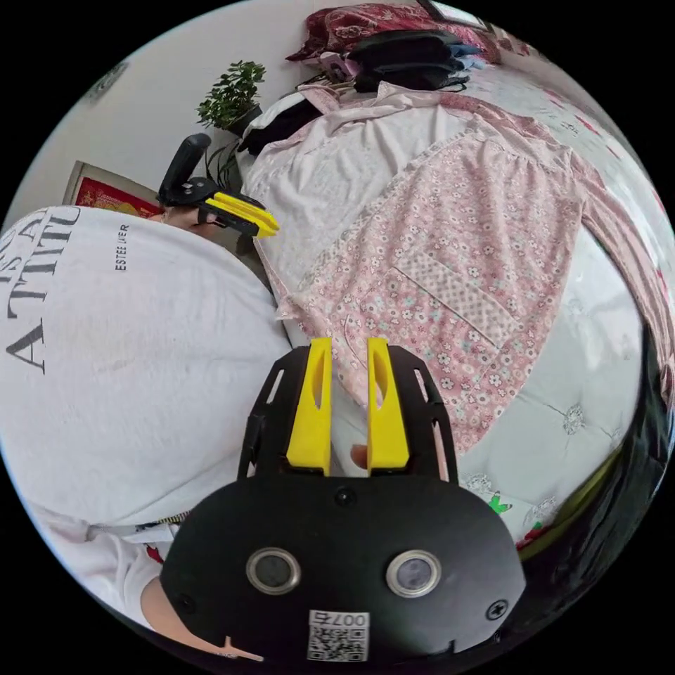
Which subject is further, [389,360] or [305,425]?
[389,360]

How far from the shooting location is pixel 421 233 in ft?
0.749

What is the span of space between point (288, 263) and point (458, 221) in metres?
0.284

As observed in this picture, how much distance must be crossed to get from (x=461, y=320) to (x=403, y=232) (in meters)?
0.143

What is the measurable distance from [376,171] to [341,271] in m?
0.233

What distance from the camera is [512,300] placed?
0.171m

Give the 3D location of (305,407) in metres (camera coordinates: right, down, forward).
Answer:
(-0.013, 0.025, 0.077)

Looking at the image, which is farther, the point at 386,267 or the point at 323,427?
the point at 386,267

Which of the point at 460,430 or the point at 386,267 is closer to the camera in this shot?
the point at 460,430

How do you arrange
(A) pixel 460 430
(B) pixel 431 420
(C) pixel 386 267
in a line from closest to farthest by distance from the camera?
(B) pixel 431 420
(A) pixel 460 430
(C) pixel 386 267

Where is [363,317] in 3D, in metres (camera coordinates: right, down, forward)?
(0.033, -0.036, 0.246)

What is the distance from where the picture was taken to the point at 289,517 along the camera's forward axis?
0.039m

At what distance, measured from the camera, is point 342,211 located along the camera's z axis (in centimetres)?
30.3

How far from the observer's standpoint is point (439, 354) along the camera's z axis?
0.202 m

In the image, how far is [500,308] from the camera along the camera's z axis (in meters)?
0.175

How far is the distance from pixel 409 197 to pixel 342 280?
0.169 meters

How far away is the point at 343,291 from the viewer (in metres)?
0.267

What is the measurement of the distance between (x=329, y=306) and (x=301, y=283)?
0.077 meters

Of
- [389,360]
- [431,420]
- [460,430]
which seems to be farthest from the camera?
[460,430]

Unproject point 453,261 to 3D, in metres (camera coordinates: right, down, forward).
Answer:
(0.143, -0.105, 0.207)

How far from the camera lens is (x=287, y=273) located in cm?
33.0

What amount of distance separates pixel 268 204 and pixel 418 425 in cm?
54.9

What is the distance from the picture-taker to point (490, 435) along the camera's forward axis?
0.163m
